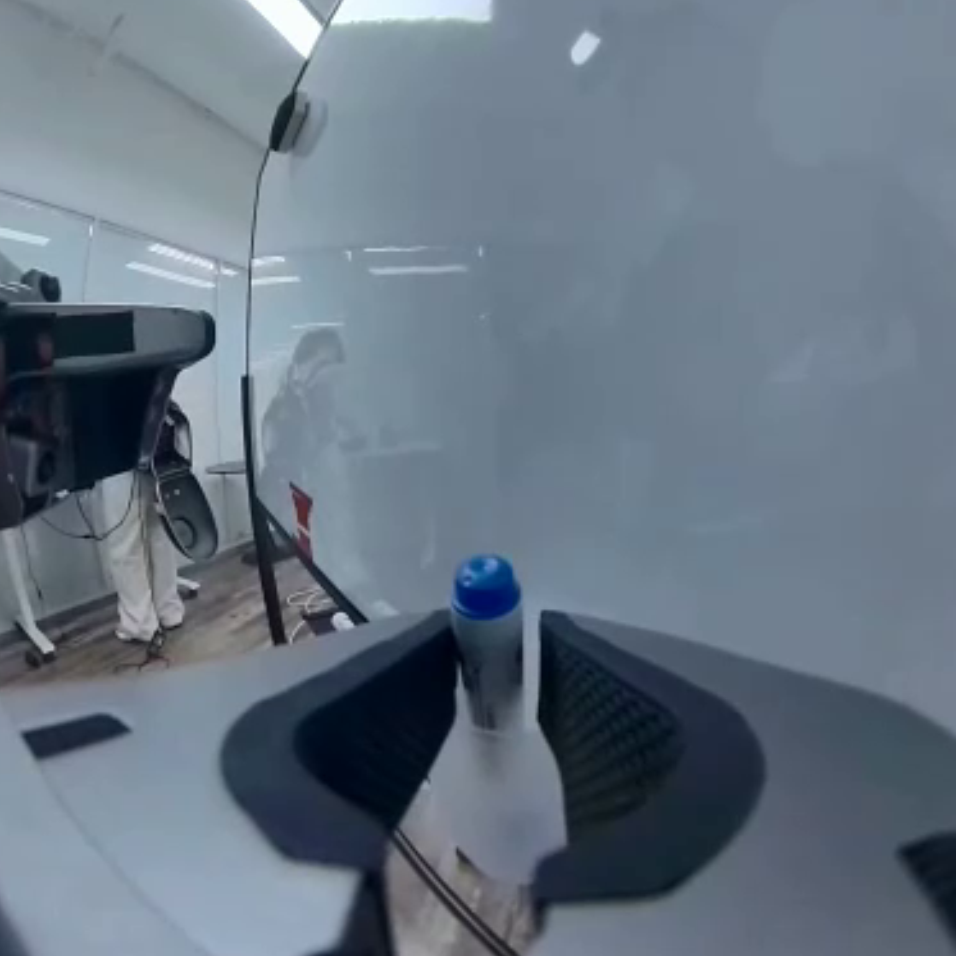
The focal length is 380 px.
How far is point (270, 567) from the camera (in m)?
0.99
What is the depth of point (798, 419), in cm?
9.3
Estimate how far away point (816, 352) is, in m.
0.09
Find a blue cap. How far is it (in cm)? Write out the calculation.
Pixel: (483, 588)
Endpoints: (454, 588), (519, 588)
Apparent size = 519 - 454 = 65 px
Actual size: about 1.6 cm
Distance from the camera = focal length * actual size / apparent size = 380 * 1.6 / 65 = 9.4 cm
